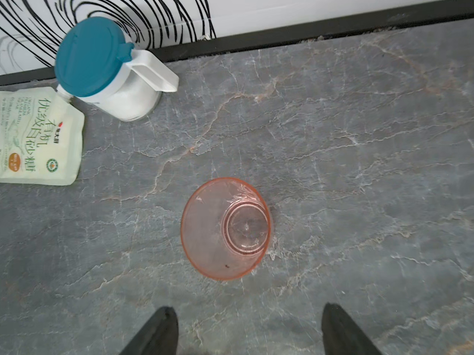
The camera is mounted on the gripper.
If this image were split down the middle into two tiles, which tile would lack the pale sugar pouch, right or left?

right

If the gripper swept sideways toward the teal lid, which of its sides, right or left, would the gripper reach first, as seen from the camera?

right

